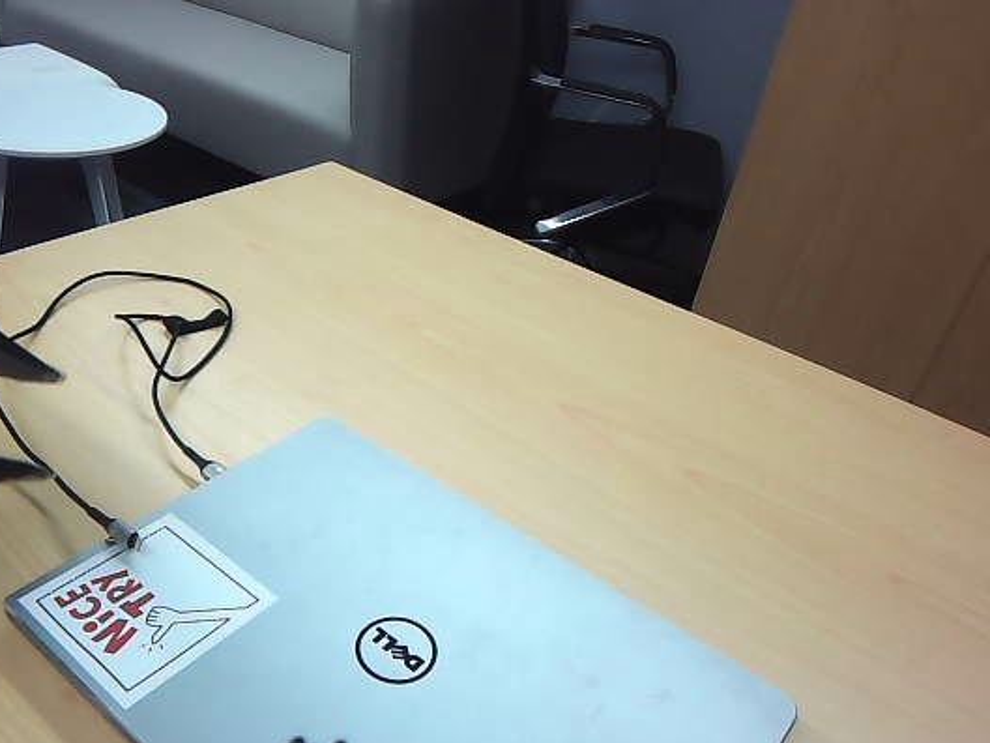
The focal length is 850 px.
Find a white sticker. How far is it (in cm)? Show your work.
Pixel: (139, 612)
Opposite edges: (71, 654), (218, 550)
Size in pixels = √((218 − 71)² + (654 − 550)²) = 180 px
Real size ≈ 8.9 cm
Depth = focal length × real size / size in pixels = 850 × 8.9 / 180 = 42.0 cm
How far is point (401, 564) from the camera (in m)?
0.462
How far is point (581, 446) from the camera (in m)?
0.596
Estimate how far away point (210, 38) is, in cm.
264.7
